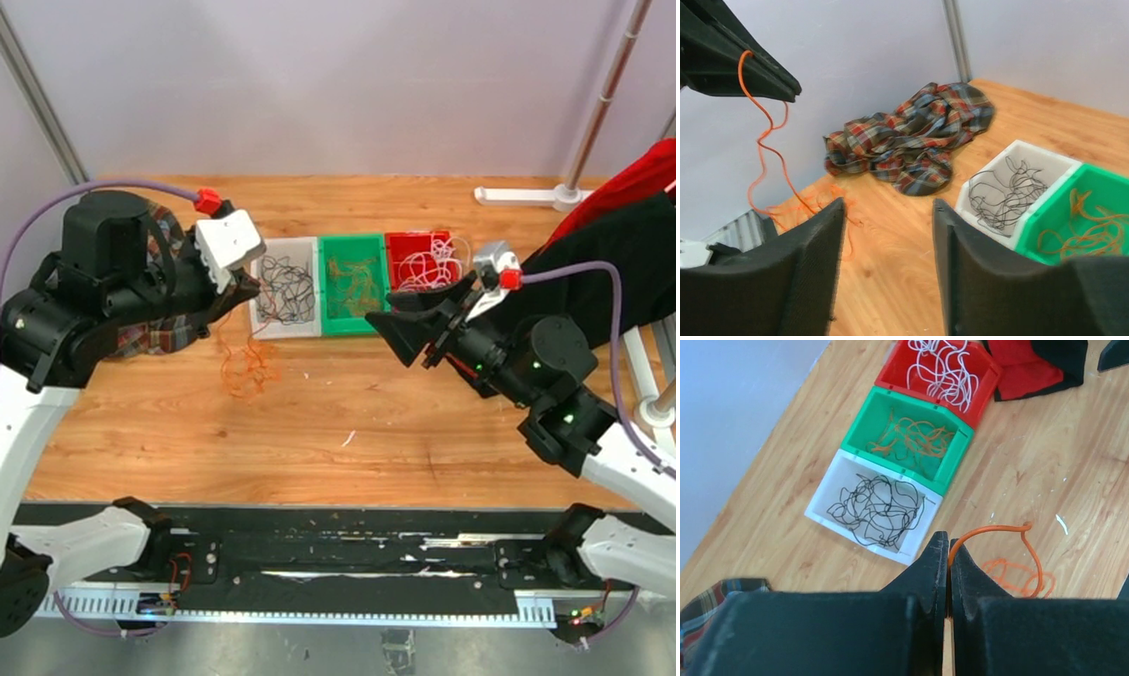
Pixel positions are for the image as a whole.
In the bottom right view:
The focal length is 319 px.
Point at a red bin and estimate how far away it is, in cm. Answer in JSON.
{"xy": [988, 397], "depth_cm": 52.9}
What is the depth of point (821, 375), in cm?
66.4
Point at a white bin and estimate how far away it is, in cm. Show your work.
Location: (829, 486)
Edges: (821, 480), (926, 533)
Size in pixels = sqrt((926 - 821)^2 + (533 - 480)^2) = 118 px
Real size ≈ 18.8 cm
Distance = focal length * real size / size in pixels = 319 * 18.8 / 118 = 50.8 cm
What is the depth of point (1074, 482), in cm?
49.4
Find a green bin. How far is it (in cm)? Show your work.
Location: (907, 437)
Edges: (858, 412), (961, 459)
Size in pixels = sqrt((961 - 858)^2 + (459 - 412)^2) = 113 px
Real size ≈ 18.5 cm
Distance = focal length * real size / size in pixels = 319 * 18.5 / 113 = 52.2 cm
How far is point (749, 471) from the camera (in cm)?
64.4
